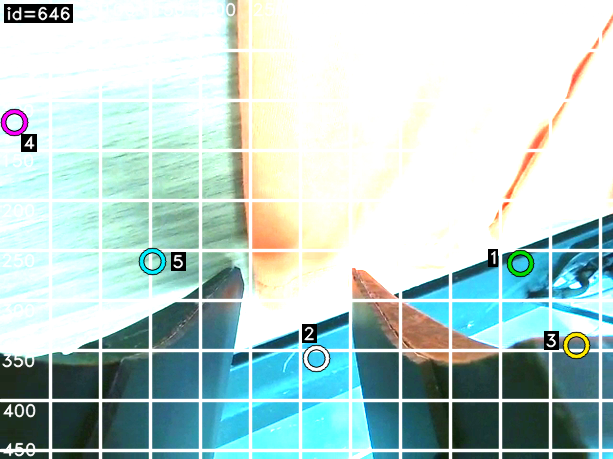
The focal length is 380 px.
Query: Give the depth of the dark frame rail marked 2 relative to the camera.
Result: 25.2cm
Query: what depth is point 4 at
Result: 8.2cm
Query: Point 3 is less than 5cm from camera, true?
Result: yes
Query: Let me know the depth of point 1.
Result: 28.4cm
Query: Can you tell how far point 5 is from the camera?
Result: 12.8cm
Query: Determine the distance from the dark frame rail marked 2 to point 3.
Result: 23.2cm
